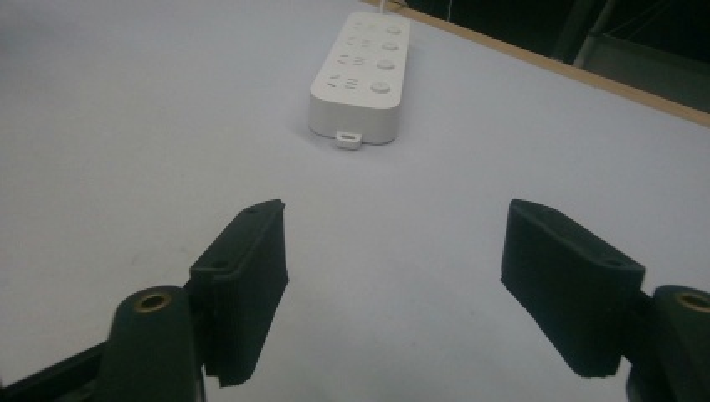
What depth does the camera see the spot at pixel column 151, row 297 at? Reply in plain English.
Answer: The spot at pixel column 151, row 297 sits 6.6 centimeters from the camera.
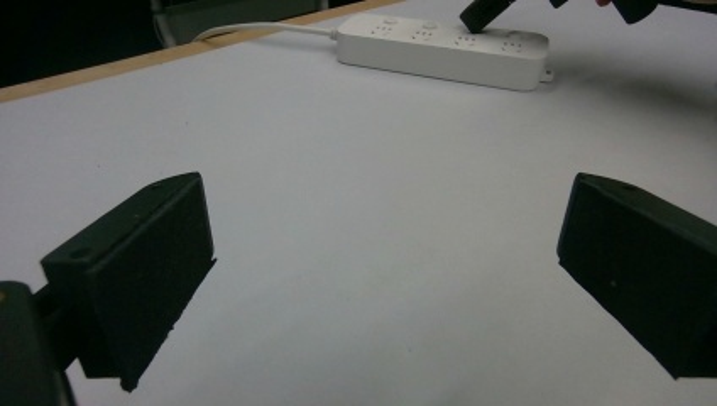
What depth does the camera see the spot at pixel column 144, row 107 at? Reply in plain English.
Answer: The spot at pixel column 144, row 107 sits 34.0 centimeters from the camera.
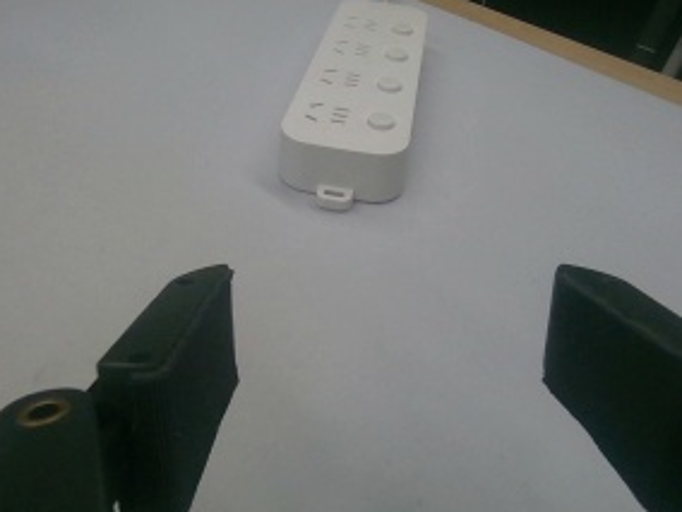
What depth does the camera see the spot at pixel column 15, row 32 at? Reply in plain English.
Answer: The spot at pixel column 15, row 32 sits 38.5 centimeters from the camera.
